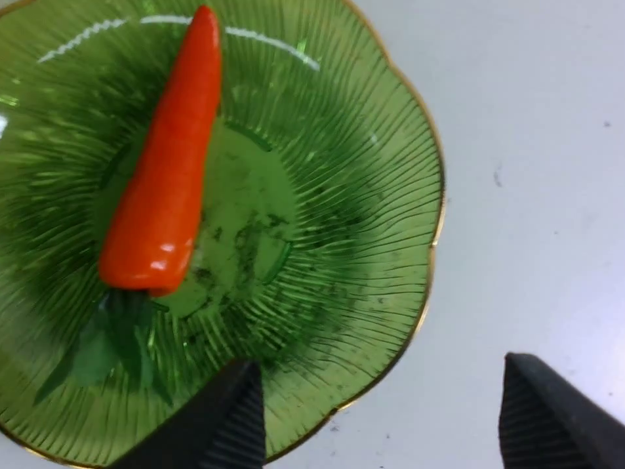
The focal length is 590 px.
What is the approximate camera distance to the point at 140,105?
0.319 meters

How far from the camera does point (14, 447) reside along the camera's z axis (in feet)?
1.042

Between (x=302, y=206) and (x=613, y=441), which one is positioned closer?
(x=613, y=441)

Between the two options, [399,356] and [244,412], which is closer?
[244,412]

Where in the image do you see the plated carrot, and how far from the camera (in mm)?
(161, 175), 286 mm

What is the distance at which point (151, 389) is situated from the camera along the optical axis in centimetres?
30.7

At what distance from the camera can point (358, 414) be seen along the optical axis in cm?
32.6

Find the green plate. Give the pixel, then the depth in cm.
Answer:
(351,260), 32.2 cm

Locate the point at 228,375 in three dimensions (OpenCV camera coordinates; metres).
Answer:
(-0.015, 0.025, 0.107)

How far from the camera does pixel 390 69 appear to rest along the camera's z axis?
0.966 feet

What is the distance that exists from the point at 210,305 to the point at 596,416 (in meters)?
0.257

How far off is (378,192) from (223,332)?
0.112 m

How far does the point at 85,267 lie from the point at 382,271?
15.2 centimetres

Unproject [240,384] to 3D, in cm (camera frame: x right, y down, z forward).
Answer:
(-1.2, 2.5, 10.2)

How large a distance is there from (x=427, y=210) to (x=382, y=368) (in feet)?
0.269

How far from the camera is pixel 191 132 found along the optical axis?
29.5 centimetres

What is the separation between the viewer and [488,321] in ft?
1.087

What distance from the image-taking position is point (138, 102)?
318mm
